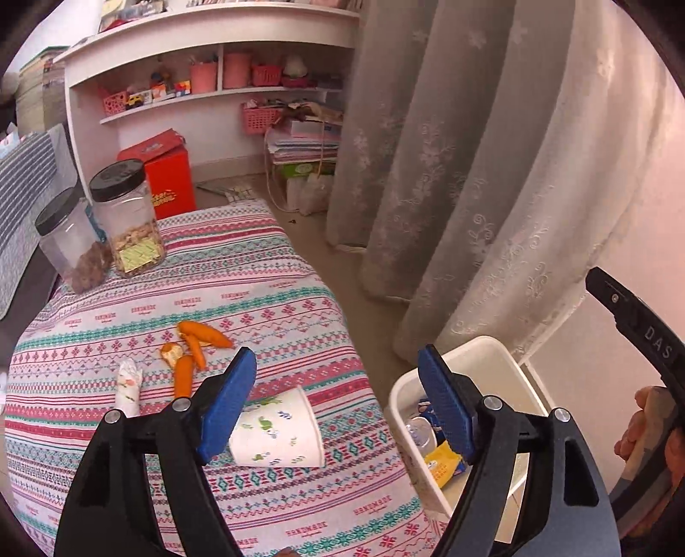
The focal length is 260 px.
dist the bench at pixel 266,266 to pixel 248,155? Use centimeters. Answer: 94.9 cm
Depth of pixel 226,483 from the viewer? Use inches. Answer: 7.4 in
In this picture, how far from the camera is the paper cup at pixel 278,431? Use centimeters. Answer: 19.5 cm
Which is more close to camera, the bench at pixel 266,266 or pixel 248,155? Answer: the bench at pixel 266,266
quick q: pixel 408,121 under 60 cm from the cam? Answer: yes
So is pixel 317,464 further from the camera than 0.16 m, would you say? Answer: yes
